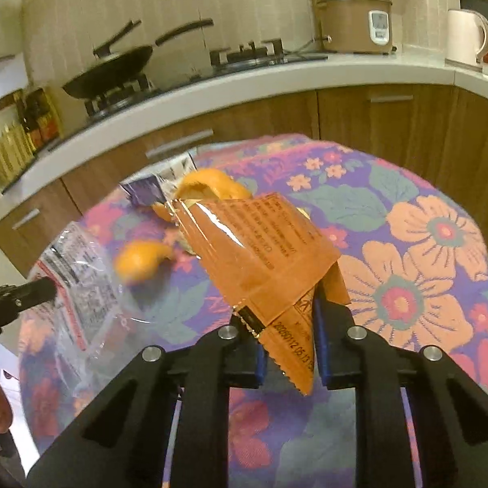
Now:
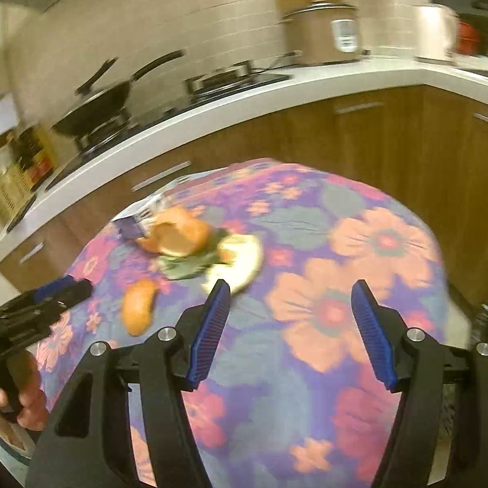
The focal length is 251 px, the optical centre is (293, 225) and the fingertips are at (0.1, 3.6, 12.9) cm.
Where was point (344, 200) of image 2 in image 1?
[395, 185]
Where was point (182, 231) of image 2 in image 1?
[216, 194]
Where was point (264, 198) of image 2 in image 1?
[304, 174]
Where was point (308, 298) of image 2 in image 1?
[368, 284]
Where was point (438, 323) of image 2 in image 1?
out of view
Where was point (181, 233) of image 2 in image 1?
[215, 197]
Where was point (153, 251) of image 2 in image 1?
[170, 221]
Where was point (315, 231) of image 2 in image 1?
[369, 212]
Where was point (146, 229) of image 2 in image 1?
[167, 193]
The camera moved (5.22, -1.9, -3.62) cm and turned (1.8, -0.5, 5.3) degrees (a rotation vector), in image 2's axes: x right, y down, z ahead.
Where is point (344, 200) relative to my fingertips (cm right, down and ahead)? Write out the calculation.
Match in image 1: (395, 185)
Lens distortion: too large to triangulate
Depth by eye ≈ 30.8 cm
Right of the camera = (x - centre x) × depth / focal length = (344 - 293) × 30.8 / 251 = 6.3 cm
Down from the camera = (y - centre y) × depth / focal length = (200 - 225) × 30.8 / 251 = -3.1 cm
From the fingertips = (right, down, depth) - fingertips = (6.3, -3.1, 30.8) - (0.1, 3.6, 12.9) = (6.2, -6.7, 17.9) cm
Between the fingers? no
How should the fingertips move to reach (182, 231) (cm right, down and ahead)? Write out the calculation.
Match in image 1: (216, 194)
Lens distortion: too large to triangulate
Depth by eye ≈ 24.7 cm
Right of the camera ≈ -11.8 cm
Down from the camera ≈ 0.6 cm
From the fingertips = (right, down, depth) - fingertips = (-11.8, 0.6, 24.7) - (0.1, 3.6, 12.9) = (-11.9, -3.0, 11.8) cm
Between the fingers? no
